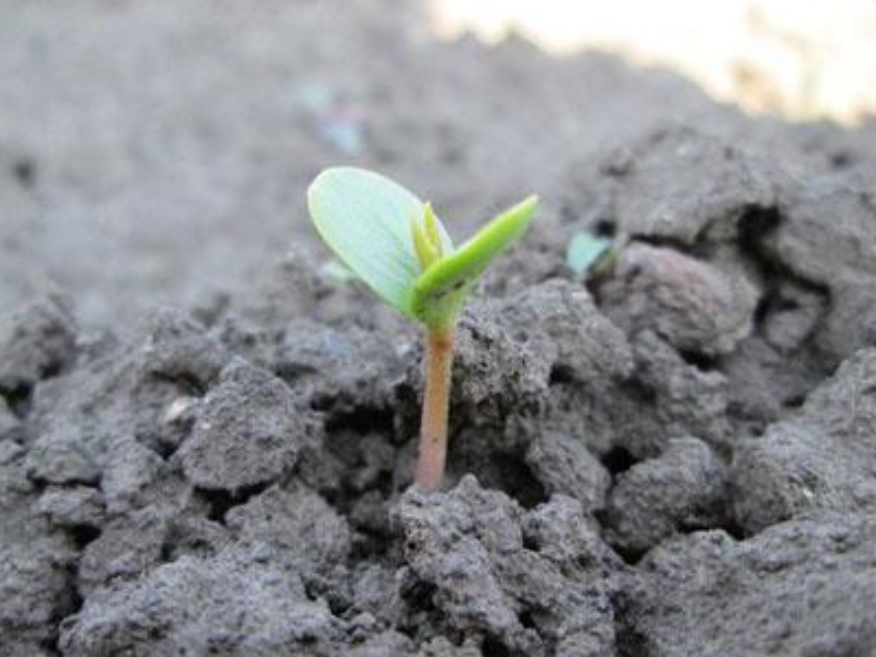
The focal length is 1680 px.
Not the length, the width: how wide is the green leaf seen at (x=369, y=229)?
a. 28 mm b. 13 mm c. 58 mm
b. 13 mm

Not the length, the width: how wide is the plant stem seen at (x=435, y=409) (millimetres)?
3 mm

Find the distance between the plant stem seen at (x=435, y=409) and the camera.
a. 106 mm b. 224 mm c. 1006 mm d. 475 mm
b. 224 mm

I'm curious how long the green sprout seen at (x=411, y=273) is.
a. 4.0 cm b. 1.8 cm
a. 4.0 cm

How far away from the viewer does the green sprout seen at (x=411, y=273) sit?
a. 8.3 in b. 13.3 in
a. 8.3 in

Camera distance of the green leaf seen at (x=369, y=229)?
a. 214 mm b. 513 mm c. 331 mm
a. 214 mm

